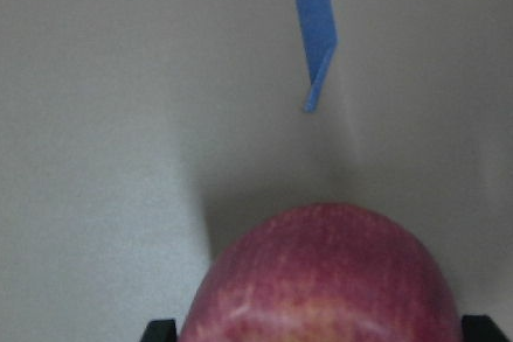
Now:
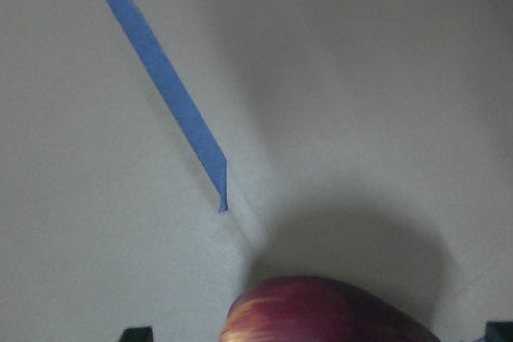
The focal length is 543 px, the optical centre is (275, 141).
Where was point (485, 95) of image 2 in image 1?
out of view
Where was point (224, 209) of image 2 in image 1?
[310, 109]
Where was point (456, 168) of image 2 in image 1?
out of view
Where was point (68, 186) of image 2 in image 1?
[106, 17]
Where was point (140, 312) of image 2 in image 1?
[144, 220]
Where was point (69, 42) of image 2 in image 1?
out of view
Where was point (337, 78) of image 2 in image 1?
out of view
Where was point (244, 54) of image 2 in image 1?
out of view
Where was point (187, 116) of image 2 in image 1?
out of view
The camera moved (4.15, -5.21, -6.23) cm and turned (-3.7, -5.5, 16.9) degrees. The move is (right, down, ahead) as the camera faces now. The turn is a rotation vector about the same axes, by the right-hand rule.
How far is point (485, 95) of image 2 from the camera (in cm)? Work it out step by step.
In image 1: out of view, so can't triangulate
Depth ≈ 19.8 cm
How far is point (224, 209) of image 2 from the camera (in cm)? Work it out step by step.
In image 1: (310, 109)
Lens distortion: small
Without the rotation = (310, 109) rotated by (3.7, 5.5, -16.9) degrees = (346, 57)
Parallax in y = 57 - 209 = -152 px
Pixels from centre = 57 - 141 = -84 px
Depth = (focal length × move down - pixels from centre × move ahead) / parallax = (543 × (-5.21) - (-84) × (-6.23)) / (-152) = (-2829.03 - 523.32) / (-152) = -3352.35 / (-152) = 22.1 cm
